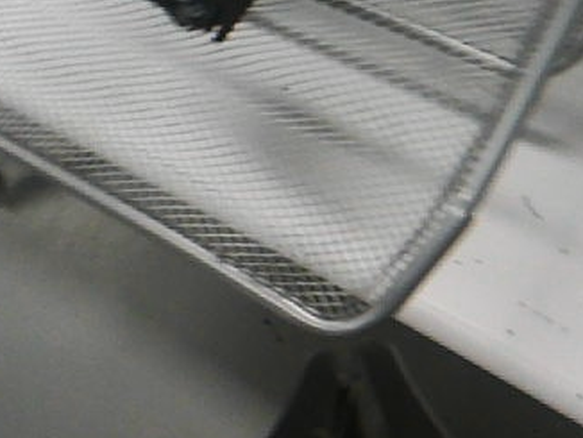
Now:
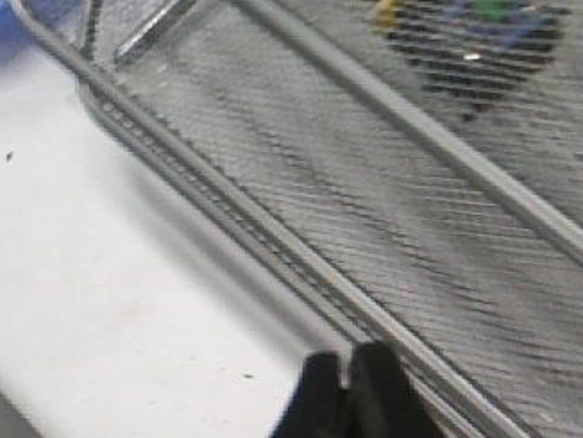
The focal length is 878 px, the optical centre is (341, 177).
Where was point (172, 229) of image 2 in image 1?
hidden
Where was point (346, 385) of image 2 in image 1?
on the gripper
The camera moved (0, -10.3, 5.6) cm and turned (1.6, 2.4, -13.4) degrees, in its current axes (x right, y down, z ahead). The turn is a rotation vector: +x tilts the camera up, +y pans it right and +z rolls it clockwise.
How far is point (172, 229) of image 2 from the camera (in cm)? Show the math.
In image 1: hidden, so can't triangulate
Depth ~ 35.1 cm
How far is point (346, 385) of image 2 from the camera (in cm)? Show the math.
In image 1: it moves with the camera, so can't triangulate
Depth ~ 10.4 cm
